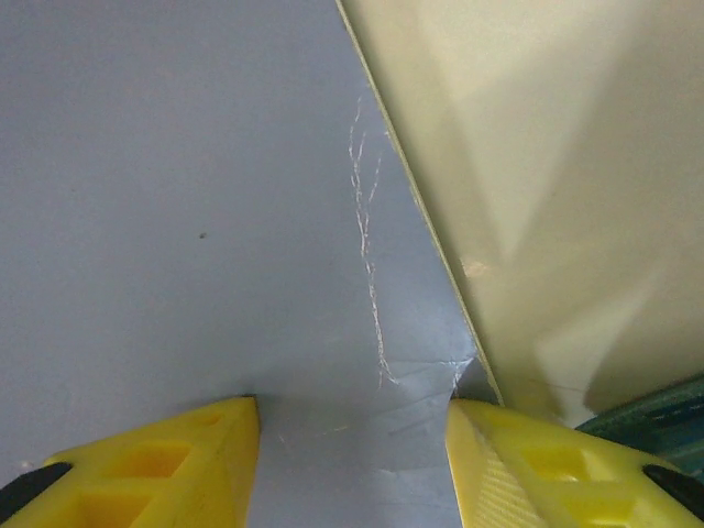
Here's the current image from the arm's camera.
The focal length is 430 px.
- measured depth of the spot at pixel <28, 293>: 10.5 cm.
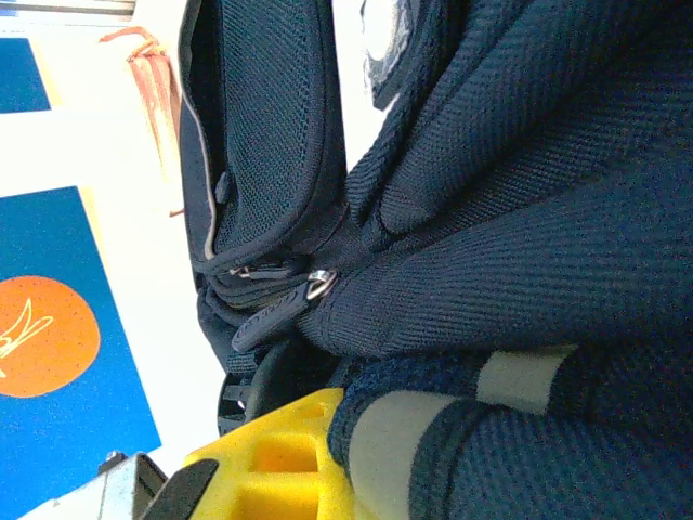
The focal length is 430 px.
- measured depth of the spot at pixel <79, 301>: 59.6 cm.
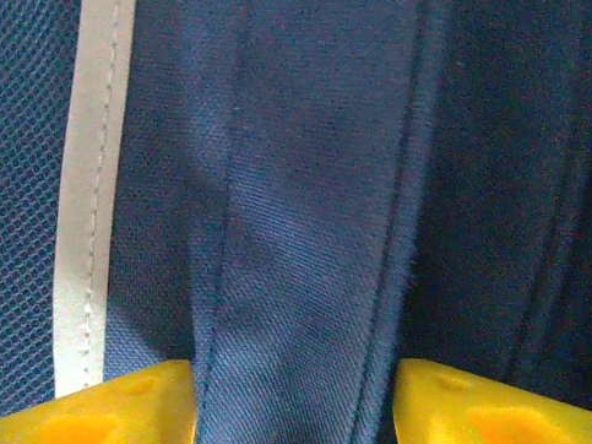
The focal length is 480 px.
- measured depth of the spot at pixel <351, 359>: 8.8 cm.
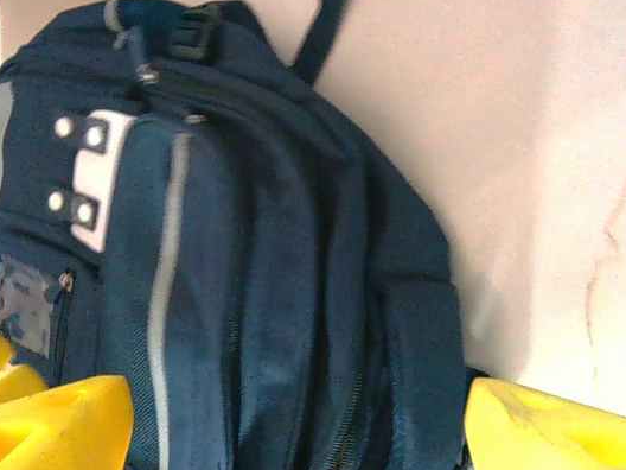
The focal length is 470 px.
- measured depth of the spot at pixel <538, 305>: 21.5 cm.
